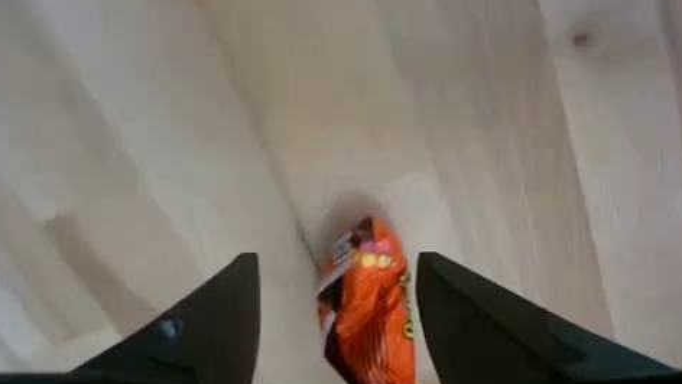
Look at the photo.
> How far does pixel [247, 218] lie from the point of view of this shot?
6.5 in
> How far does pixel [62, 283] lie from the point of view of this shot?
6.7 in
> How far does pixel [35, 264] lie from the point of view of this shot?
6.6 in
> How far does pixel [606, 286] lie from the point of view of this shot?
7.2 in
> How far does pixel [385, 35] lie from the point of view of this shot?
5.6 in
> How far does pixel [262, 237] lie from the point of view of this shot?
6.6 in
